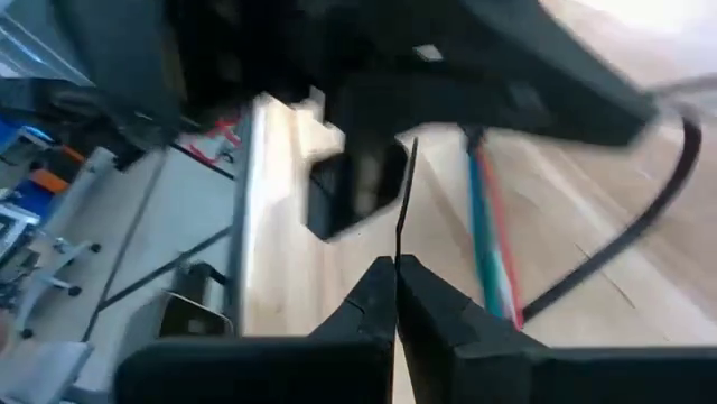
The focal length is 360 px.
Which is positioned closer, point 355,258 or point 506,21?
point 506,21

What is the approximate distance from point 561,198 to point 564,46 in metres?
0.083

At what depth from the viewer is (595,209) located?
0.147 m

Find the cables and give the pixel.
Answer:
[492,247]

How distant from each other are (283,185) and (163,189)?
2575 millimetres

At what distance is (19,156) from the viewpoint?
281.3 centimetres

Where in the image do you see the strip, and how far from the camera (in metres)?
(661, 196), 0.136 metres

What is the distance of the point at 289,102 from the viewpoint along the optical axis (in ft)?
0.450

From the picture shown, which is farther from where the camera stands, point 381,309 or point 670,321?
point 670,321

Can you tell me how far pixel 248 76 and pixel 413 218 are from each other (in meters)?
0.114

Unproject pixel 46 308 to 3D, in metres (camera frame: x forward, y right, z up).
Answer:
(2.322, -2.021, -0.674)

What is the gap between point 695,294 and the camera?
0.113m

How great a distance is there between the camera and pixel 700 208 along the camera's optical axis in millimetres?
127

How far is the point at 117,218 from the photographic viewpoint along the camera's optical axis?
104.26 inches

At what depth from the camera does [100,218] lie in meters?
2.846

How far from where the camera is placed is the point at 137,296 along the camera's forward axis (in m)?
1.798

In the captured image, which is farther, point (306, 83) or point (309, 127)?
point (309, 127)

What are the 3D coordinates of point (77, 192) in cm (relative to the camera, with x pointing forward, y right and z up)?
(305.5, -239.3, 9.3)

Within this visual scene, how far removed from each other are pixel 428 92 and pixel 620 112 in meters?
0.047
